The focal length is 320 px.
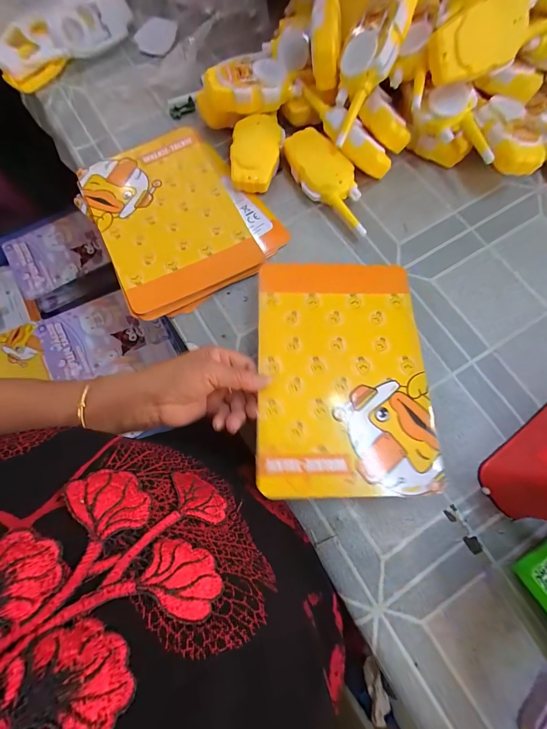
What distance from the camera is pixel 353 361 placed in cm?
33.1

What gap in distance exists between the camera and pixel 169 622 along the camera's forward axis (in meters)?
0.155

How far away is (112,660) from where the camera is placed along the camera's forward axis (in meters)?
0.132

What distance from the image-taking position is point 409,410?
12.35 inches

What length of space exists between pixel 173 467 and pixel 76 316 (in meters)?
0.619

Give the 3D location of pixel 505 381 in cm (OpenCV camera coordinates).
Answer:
(26.2, 2.0, 36.2)

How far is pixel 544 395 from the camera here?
1.165 feet

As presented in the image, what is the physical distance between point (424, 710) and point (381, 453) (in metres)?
0.225

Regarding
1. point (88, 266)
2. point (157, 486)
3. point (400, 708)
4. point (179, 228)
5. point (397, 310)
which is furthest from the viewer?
point (400, 708)

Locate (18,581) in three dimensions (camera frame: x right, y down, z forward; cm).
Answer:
(-11.1, 9.4, 13.9)

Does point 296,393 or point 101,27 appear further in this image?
point 101,27

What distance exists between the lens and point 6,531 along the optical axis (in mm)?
154

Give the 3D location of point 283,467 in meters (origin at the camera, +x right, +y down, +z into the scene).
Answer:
(0.009, 0.093, 0.290)

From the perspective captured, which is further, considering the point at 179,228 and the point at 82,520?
the point at 179,228

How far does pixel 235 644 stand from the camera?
0.519 ft

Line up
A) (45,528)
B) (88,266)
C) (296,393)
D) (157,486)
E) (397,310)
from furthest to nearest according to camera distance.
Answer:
(88,266)
(397,310)
(296,393)
(157,486)
(45,528)

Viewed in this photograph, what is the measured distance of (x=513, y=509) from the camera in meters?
0.312

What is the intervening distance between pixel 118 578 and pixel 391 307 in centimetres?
33.1

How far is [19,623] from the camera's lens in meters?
0.129

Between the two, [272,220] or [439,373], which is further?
[272,220]

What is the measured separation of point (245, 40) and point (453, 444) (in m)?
0.676

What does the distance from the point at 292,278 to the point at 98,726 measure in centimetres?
34.5

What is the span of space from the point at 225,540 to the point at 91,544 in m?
0.086
